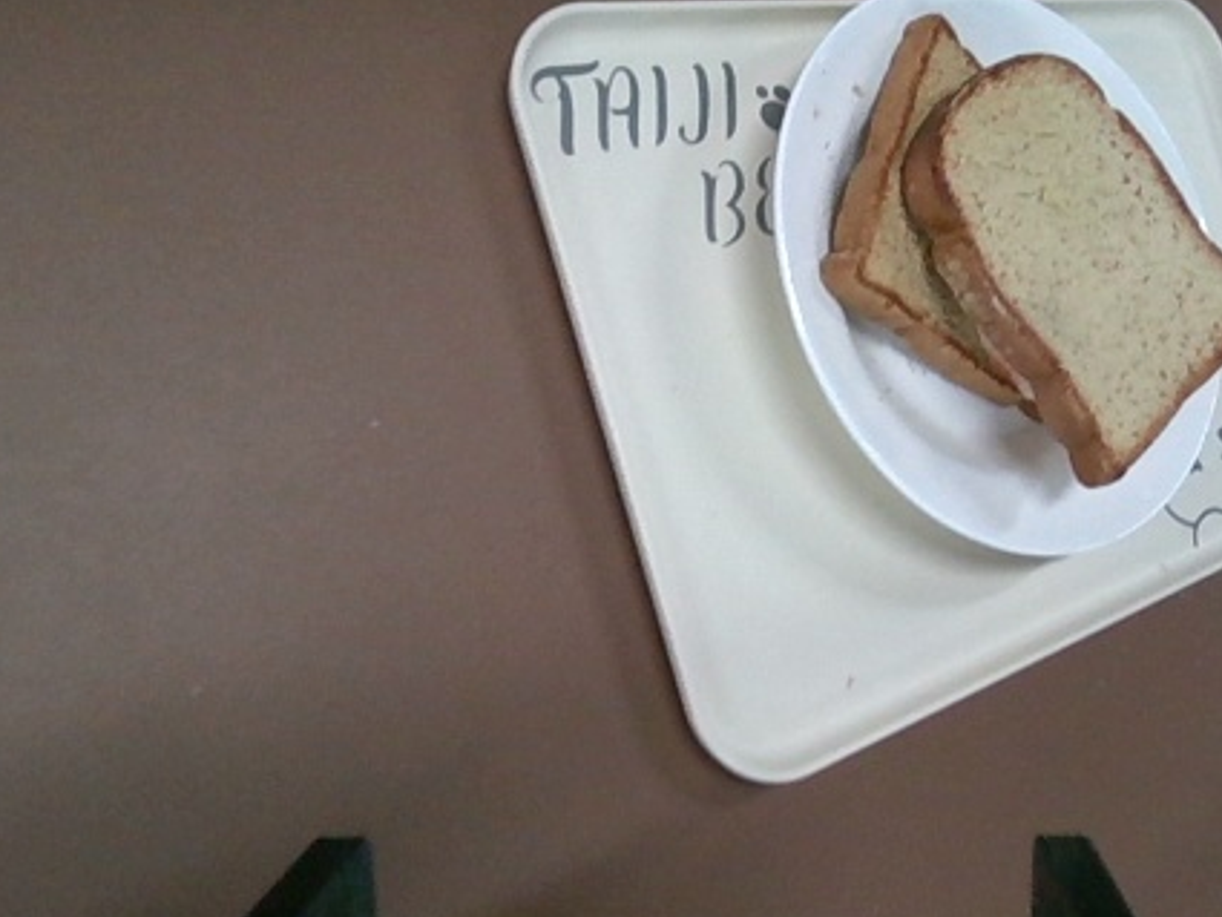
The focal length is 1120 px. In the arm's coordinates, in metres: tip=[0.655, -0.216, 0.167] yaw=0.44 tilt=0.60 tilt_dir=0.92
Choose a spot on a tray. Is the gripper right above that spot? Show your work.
Tray: pixel (711, 484)
Going straight down, the gripper lands at: (418, 755)
Error right in the image ≈ 0.093 m
Error up in the image ≈ 0.083 m
Image right, in the arm's axes = (cos(yaw), sin(yaw)) = (cos(0.44), sin(0.44)) = (0.905, 0.426)
Image up, in the arm's axes = (-sin(yaw), cos(yaw)) = (-0.426, 0.905)
Move = error right × image right + error up × image up = 0.093 × (0.905, 0.426) + 0.083 × (-0.426, 0.905) = (0.049, 0.115) m
Target = tip + move = (0.655, -0.216) + (0.049, 0.115) = (0.704, -0.101) m
Length of the move = √(0.049² + 0.115²) = 0.125 m
Lined up (within 0.02 m)? 0.125 ≥ 0.02, so no
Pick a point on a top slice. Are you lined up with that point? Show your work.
Top slice: pixel (1082, 257)
Going straight down, the gripper lands at: (418, 755)
Error right in the image ≈ 0.212 m
Error up in the image ≈ 0.164 m
Image right, in the arm's axes = (cos(yaw), sin(yaw)) = (cos(0.44), sin(0.44)) = (0.905, 0.426)
Image up, in the arm's axes = (-sin(yaw), cos(yaw)) = (-0.426, 0.905)
Move = error right × image right + error up × image up = 0.212 × (0.905, 0.426) + 0.164 × (-0.426, 0.905) = (0.122, 0.239) m
Target = tip + move = (0.655, -0.216) + (0.122, 0.239) = (0.777, 0.023) m
Length of the move = √(0.122² + 0.239²) = 0.268 m
Lined up (within 0.02 m)? 0.268 ≥ 0.02, so no
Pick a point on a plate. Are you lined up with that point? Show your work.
Plate: pixel (901, 412)
Going straight down, the gripper lands at: (418, 755)
Error right in the image ≈ 0.171 m
Error up in the image ≈ 0.114 m
Image right, in the arm's axes = (cos(yaw), sin(yaw)) = (cos(0.44), sin(0.44)) = (0.905, 0.426)
Image up, in the arm's axes = (-sin(yaw), cos(yaw)) = (-0.426, 0.905)
Move = error right × image right + error up × image up = 0.171 × (0.905, 0.426) + 0.114 × (-0.426, 0.905) = (0.106, 0.176) m
Target = tip + move = (0.655, -0.216) + (0.106, 0.176) = (0.761, -0.040) m
Length of the move = √(0.106² + 0.176²) = 0.205 m
Lined up (within 0.02 m)? 0.205 ≥ 0.02, so no
